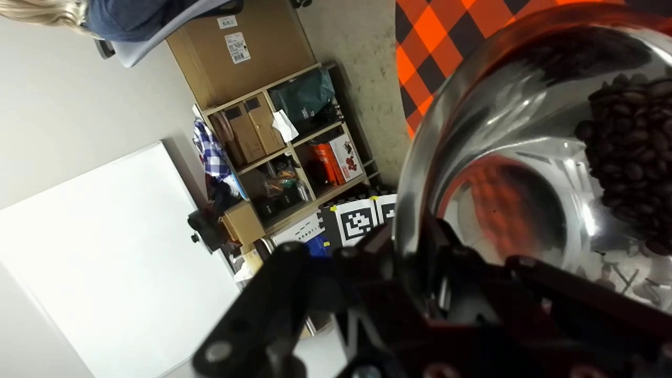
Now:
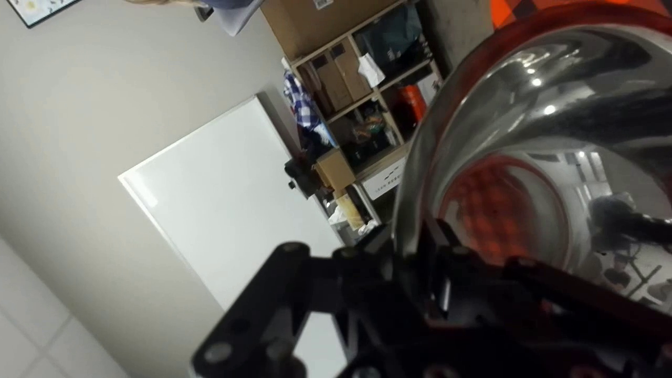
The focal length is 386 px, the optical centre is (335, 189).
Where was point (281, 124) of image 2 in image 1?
[188, 172]
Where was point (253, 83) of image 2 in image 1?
[159, 128]
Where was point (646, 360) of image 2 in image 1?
on the gripper
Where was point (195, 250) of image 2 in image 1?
[67, 313]
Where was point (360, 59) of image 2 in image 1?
[274, 114]
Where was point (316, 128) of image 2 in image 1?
[225, 179]
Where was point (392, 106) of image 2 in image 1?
[305, 162]
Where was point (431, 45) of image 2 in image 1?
[342, 108]
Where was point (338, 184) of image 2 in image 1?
[247, 238]
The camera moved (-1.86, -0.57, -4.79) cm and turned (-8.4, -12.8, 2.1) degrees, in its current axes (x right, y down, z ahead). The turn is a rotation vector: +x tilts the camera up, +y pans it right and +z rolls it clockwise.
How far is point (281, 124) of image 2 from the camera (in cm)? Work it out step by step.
Same point in image 1: (188, 172)
Lens distortion: small
Corrected for the turn = (188, 172) rotated by (8.4, 12.8, -2.1) degrees = (278, 121)
Shift in x = 278 − 281 = -3 px, too small to triangulate
Depth ≈ 273.0 cm
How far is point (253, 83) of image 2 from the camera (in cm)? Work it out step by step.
Same point in image 1: (159, 128)
Lens distortion: small
Corrected for the turn = (159, 128) rotated by (8.4, 12.8, -2.1) degrees = (248, 80)
Shift in x = 248 − 253 = -5 px, too small to triangulate
Depth ≈ 261.1 cm
